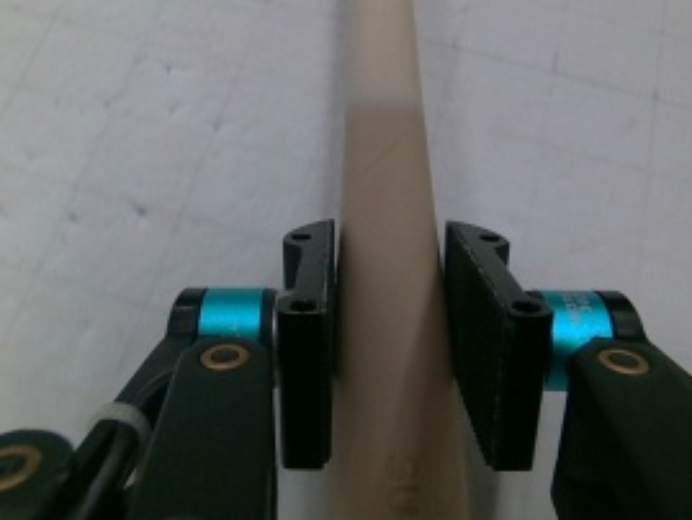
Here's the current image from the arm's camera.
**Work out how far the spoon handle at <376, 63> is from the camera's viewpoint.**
The spoon handle at <376, 63> sits about 108 millimeters away.

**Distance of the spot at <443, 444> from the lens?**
Around 77 millimeters.

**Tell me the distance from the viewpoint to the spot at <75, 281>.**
Its depth is about 110 millimeters.

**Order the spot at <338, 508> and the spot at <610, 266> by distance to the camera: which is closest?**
That's the spot at <338, 508>.

